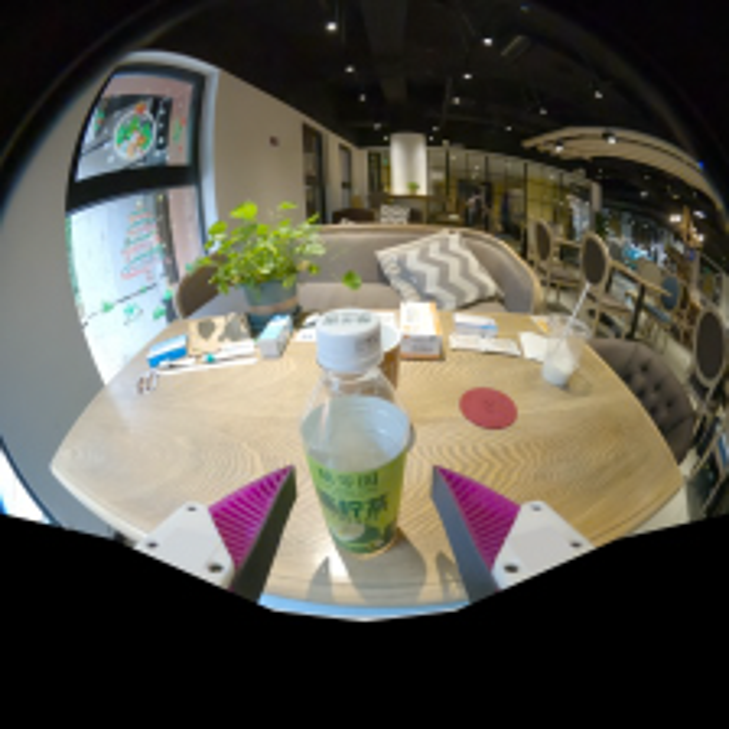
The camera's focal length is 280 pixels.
Q: The patterned cushion at pixel column 434, row 268 nearer to the lens than the wooden table at pixel column 196, row 440? Return JSON.
A: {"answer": false}
Q: Has the potted green plant at pixel column 255, row 255 got more than 80 cm of space between it and the camera? Return JSON.
A: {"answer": false}
Q: How far from the camera would you say the red round coaster at pixel column 489, row 408 is? (in cm) Return JSON.
A: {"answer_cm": 38.5}
Q: Can you tell how far pixel column 558, row 545 is from the camera? (in cm) Return JSON.
A: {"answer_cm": 6.1}
Q: Which is at less depth: pixel column 473, row 395 or pixel column 356, row 131? Return JSON.
A: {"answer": "pixel column 473, row 395"}
